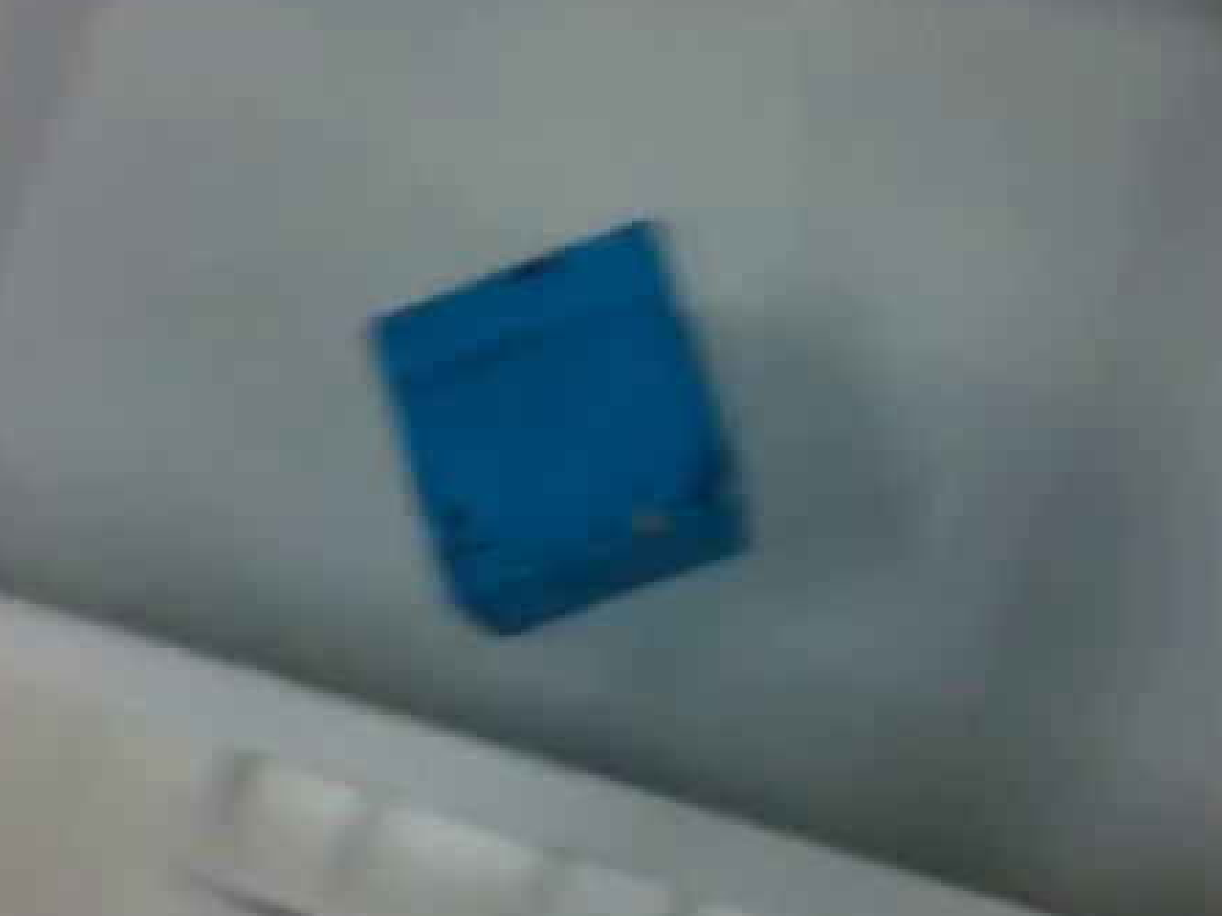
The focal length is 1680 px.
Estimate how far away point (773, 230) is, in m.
0.353
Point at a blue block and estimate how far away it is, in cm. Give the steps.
Position in the image: (572, 470)
Edge pixels: (504, 272), (614, 593)
Size in the image = sqrt((614 - 504)^2 + (593 - 272)^2) = 339 px
Real size: about 6.1 cm
Distance from the camera = focal length * real size / size in the image = 1680 * 6.1 / 339 = 30.2 cm
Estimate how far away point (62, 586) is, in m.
0.342
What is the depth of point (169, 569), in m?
0.341
